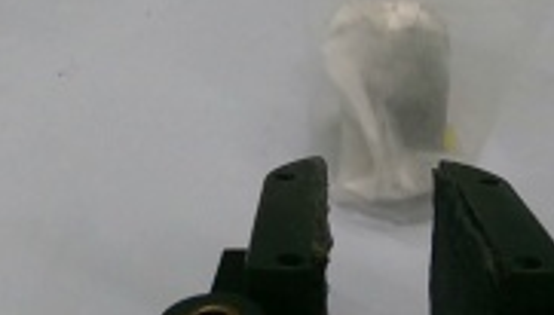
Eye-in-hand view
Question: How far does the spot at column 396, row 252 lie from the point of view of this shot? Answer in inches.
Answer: 7.0in

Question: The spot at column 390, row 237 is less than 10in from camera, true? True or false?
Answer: true

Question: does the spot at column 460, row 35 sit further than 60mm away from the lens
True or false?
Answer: true

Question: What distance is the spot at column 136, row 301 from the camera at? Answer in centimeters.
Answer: 16.7cm

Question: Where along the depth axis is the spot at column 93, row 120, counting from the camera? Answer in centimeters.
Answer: 21.2cm

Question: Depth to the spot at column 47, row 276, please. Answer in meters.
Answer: 0.171m

